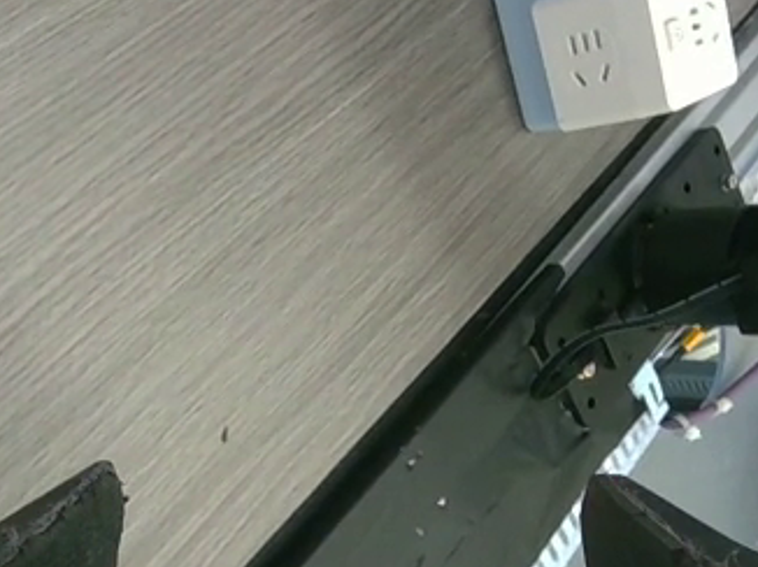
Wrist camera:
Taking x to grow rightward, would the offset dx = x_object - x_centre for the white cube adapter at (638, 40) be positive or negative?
positive
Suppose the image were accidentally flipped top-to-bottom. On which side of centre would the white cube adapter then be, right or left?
right
